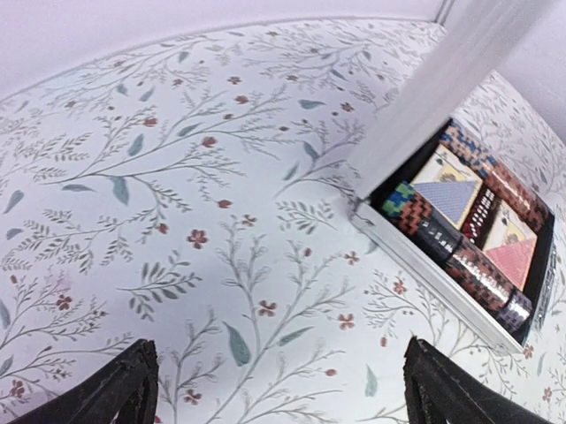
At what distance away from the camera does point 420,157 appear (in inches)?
10.77

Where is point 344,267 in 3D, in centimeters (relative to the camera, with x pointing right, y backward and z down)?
(5.3, -24.4, 4.9)

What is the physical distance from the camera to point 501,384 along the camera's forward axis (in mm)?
197

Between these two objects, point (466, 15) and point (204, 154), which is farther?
point (204, 154)

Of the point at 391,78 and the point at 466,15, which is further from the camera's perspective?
the point at 391,78

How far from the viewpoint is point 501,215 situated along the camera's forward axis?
26.5cm

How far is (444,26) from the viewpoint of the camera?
63.4 cm

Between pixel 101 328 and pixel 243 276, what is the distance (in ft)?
0.399

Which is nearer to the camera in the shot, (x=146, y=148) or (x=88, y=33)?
(x=146, y=148)

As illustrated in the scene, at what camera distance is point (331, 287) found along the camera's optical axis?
234mm

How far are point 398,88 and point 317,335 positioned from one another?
35.2 centimetres

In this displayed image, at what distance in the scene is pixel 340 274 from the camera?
24.0cm

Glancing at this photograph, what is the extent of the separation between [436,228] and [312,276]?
0.110 meters

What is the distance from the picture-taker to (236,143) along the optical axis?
0.296 metres

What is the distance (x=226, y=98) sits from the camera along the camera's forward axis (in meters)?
0.329

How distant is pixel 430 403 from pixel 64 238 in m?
0.283

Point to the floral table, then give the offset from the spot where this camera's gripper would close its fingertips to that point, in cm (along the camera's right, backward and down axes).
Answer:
(177,177), offset (-9.6, -17.4, -8.1)

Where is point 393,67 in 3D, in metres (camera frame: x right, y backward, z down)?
(0.179, -0.422, -0.224)
